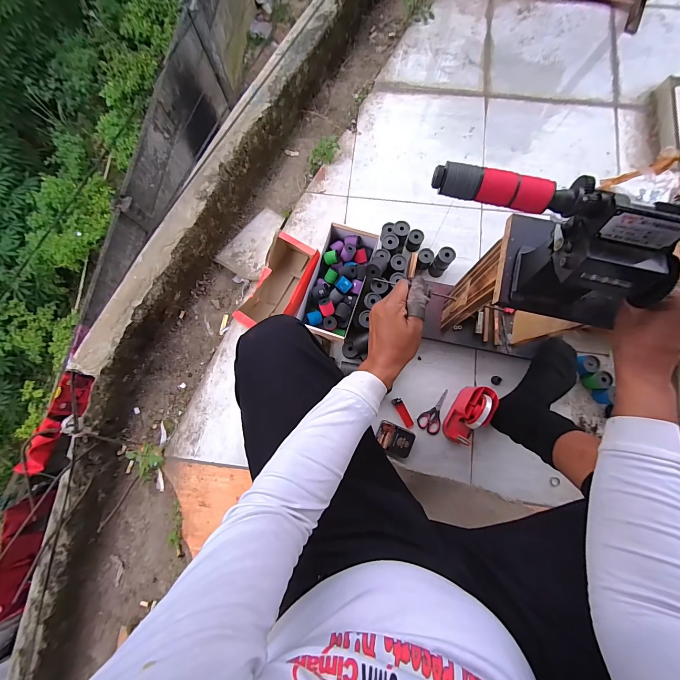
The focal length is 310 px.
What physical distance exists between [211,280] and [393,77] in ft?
2.92

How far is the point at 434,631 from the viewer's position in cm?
30.8

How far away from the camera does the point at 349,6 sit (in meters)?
0.97

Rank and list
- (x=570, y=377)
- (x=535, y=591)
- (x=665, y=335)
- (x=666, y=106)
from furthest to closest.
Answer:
(x=666, y=106) > (x=570, y=377) > (x=535, y=591) > (x=665, y=335)

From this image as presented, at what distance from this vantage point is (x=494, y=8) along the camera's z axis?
3.434ft

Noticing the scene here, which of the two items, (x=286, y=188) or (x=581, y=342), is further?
(x=286, y=188)

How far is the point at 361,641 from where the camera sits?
27.4cm

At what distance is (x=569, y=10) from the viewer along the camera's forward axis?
3.391ft

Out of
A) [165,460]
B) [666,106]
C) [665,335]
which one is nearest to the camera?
[665,335]

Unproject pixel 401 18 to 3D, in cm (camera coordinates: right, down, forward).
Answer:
(21.9, -115.4, 109.9)

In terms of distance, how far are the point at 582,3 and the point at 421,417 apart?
1.49 metres

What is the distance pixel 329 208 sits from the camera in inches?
36.33

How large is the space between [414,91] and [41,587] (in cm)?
166.3

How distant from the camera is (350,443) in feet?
1.37

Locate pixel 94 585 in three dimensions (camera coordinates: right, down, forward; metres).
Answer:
(-0.623, 0.622, 0.777)

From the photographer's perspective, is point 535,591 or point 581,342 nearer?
point 535,591

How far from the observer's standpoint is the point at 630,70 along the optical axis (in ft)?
3.21

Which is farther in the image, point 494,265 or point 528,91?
point 528,91

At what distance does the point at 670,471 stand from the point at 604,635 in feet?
0.60

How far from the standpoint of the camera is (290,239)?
2.650 feet

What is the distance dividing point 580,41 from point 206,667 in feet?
5.55

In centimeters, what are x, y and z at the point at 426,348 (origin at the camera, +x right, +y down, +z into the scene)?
(24.1, 2.3, 85.1)

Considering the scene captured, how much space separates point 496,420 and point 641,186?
25.79 inches
